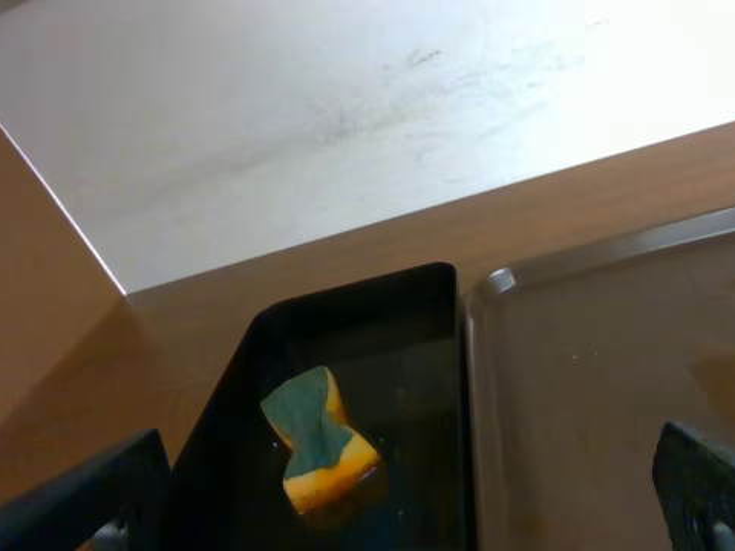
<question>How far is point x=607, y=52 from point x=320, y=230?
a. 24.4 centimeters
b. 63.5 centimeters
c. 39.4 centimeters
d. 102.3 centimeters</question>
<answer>c</answer>
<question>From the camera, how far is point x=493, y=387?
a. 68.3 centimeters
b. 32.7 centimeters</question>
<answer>b</answer>
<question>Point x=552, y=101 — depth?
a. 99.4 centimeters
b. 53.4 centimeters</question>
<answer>b</answer>
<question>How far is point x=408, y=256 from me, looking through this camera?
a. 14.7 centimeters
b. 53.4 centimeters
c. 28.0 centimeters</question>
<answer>b</answer>
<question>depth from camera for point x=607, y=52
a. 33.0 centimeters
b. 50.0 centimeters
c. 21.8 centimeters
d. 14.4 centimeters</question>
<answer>b</answer>
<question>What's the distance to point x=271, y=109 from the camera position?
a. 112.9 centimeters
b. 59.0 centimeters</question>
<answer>b</answer>
